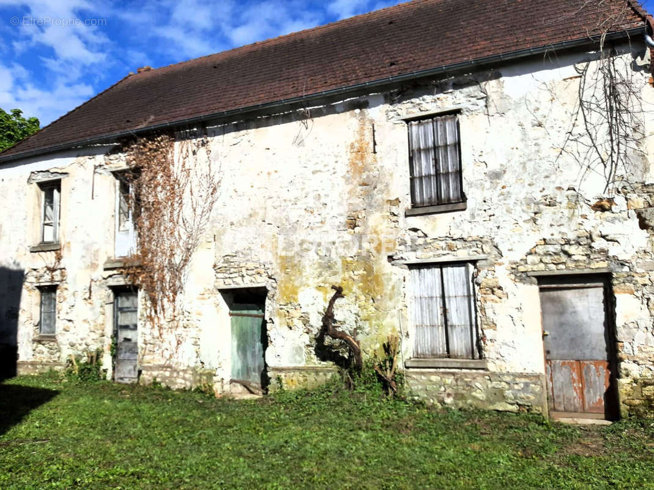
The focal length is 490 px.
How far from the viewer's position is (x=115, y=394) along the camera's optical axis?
9.57 metres

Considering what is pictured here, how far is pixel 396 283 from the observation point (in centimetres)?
845

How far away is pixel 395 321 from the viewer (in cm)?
840

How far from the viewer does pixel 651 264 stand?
708 cm

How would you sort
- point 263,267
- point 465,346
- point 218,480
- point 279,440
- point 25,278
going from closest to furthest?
1. point 218,480
2. point 279,440
3. point 465,346
4. point 263,267
5. point 25,278

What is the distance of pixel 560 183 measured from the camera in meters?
7.62

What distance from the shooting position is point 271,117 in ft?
31.9

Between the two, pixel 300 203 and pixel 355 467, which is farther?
pixel 300 203

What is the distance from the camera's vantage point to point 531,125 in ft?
25.7

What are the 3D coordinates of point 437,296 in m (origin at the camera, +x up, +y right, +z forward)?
(-0.85, 1.85, 8.25)

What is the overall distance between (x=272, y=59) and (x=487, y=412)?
29.2 feet

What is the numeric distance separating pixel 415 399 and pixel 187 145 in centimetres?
682

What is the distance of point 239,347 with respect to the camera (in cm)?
995

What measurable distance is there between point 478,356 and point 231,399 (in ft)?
14.8

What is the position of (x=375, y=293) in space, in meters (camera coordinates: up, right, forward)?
(-0.84, 0.85, 8.58)

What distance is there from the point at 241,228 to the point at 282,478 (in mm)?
5477

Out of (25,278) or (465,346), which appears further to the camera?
(25,278)

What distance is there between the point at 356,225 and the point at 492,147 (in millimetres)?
2602

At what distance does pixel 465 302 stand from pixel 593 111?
3.52 m

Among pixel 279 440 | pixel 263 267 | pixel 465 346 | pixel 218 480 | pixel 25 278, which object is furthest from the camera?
pixel 25 278

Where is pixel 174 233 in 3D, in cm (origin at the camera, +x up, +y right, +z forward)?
(25, -318, 1030)

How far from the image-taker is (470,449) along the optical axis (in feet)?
19.9

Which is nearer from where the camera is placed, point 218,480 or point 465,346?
point 218,480
